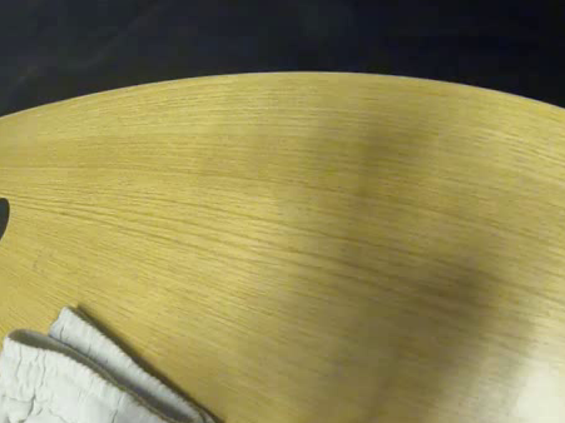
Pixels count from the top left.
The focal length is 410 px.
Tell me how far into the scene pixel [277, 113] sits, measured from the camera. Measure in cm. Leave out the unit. 23.8
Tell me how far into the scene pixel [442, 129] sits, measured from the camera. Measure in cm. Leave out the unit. 19.6
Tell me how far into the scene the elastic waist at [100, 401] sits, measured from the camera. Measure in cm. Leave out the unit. 15.4
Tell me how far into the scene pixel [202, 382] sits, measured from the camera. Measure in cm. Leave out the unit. 18.1
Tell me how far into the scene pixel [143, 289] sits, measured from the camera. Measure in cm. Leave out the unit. 22.0
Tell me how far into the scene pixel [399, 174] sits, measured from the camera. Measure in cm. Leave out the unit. 19.4
